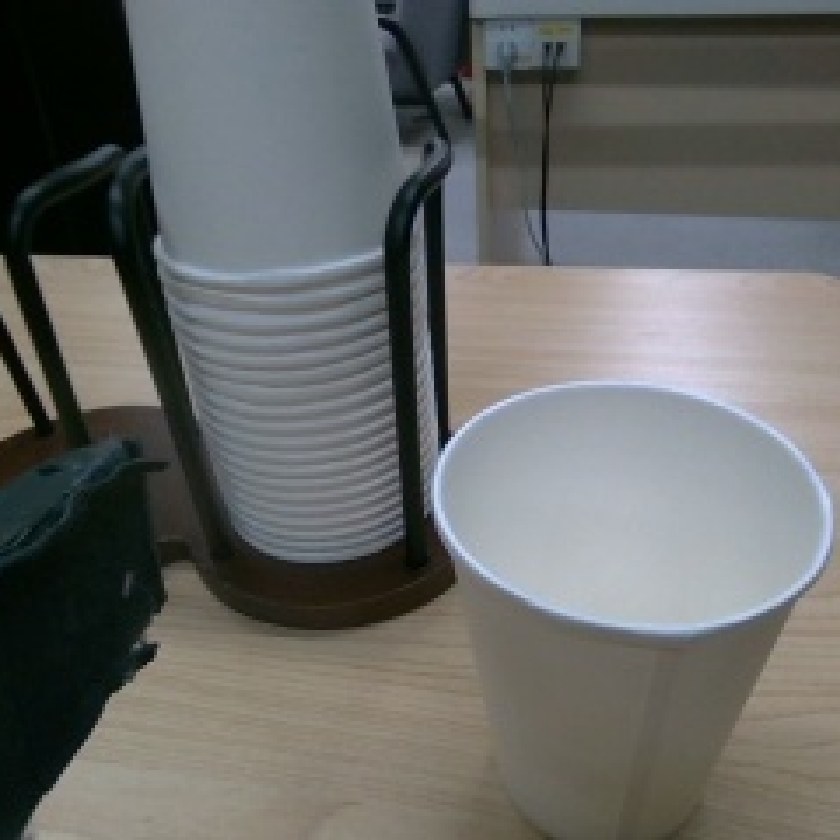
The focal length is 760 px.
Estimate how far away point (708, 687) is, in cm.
13.3
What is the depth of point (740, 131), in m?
1.382
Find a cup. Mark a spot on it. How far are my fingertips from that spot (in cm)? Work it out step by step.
Where the fingertips would meet: pixel (526, 477), depth ≈ 11.2 cm
Cup: pixel (635, 519), depth ≈ 19.1 cm
Ahead = object depth - fingertip depth = 19.1 - 11.2 = 7.9 cm
Right of the fingertips ≈ 3.4 cm
Down from the fingertips ≈ 1.6 cm
Straight-line distance = √(ahead² + right² + down²) = √(7.9² + 3.4² + 1.6²) = 8.7 cm
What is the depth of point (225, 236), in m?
0.188
